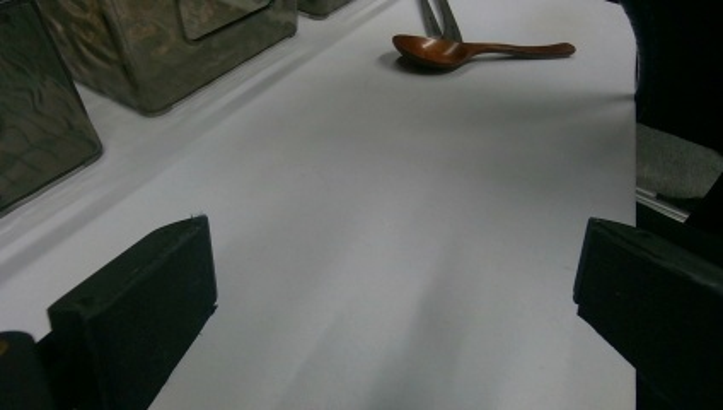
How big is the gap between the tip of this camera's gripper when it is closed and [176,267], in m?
0.06

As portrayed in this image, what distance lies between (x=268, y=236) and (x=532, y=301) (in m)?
0.12

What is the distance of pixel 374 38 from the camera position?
31.3 centimetres

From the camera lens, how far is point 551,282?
0.564ft

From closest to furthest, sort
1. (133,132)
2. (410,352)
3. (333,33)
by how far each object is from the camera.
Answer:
(410,352)
(133,132)
(333,33)

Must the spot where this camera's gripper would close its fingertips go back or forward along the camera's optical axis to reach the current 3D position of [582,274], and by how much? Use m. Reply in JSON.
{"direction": "back", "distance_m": 0.037}

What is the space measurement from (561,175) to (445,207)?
0.09m

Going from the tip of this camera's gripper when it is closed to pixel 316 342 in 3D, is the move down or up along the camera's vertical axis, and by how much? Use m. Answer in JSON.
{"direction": "down", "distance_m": 0.046}

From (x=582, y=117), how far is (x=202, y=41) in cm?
26.5

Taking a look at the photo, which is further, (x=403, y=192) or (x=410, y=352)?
(x=403, y=192)

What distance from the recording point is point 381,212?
188 millimetres

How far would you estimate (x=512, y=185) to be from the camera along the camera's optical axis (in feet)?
0.70

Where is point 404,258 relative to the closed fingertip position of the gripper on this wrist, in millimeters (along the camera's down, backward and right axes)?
(19, -59, 10)

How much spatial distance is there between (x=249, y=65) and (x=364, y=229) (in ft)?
0.53

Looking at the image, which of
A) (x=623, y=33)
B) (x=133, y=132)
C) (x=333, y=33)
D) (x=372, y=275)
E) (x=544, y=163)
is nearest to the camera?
(x=372, y=275)

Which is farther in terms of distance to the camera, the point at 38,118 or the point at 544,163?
the point at 544,163

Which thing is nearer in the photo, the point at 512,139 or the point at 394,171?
the point at 394,171

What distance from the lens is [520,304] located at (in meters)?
0.16

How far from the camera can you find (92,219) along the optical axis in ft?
0.55

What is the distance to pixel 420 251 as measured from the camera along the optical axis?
17.5 centimetres

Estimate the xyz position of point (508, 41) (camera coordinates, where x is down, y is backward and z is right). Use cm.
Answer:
(-15.1, -34.2, 13.9)

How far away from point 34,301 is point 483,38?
0.36 metres

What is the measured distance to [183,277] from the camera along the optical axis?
75 mm

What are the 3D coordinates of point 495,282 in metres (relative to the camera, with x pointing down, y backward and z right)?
(0.036, -0.168, 0.062)

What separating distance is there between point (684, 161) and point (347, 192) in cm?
166.6

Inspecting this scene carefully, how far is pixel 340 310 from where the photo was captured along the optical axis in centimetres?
15.1

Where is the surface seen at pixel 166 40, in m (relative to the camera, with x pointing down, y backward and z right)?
(-0.088, -0.197, -0.104)
